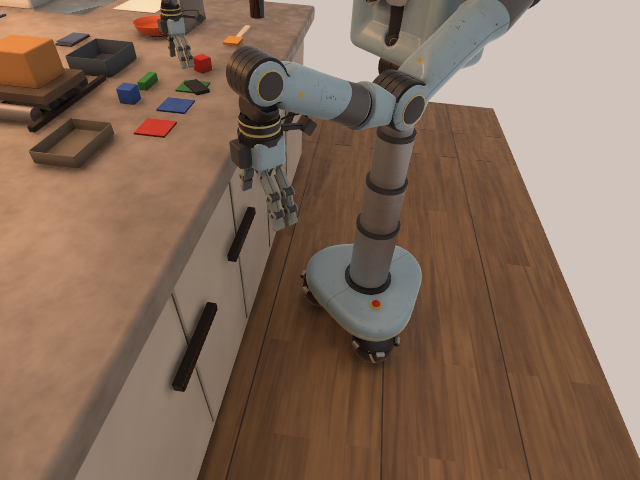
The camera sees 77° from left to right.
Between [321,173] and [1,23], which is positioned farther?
[321,173]

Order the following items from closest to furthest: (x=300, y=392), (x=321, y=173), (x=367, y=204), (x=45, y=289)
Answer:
(x=45, y=289) < (x=367, y=204) < (x=300, y=392) < (x=321, y=173)

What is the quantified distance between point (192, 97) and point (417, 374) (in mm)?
1362

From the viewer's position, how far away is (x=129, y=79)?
140.1cm

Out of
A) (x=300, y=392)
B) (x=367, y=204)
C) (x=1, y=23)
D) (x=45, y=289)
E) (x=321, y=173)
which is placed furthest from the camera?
(x=321, y=173)

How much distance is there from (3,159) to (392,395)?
4.855ft

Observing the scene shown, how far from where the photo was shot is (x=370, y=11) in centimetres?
102.0

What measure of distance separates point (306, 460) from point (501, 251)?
1517mm

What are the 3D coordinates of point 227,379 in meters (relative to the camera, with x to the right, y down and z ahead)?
(-0.361, 0.544, 1.556)

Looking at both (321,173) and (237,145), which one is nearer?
(237,145)

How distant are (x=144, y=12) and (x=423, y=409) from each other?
2238 millimetres

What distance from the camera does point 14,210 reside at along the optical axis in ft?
2.864

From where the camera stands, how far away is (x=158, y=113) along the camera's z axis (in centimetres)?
123.0

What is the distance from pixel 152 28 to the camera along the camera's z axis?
1.667m

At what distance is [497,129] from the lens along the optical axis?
328.7cm

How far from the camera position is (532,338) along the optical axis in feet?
5.951

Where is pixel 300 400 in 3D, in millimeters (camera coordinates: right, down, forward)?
(-76, 624, 1552)

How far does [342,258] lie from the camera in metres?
1.760

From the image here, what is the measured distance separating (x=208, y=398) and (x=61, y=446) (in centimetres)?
83.7

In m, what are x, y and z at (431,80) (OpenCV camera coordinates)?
(0.205, -0.293, 0.733)

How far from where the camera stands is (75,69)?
4.129 feet

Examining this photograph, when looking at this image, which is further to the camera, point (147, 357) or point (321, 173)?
point (321, 173)

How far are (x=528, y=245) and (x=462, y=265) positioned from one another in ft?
1.512
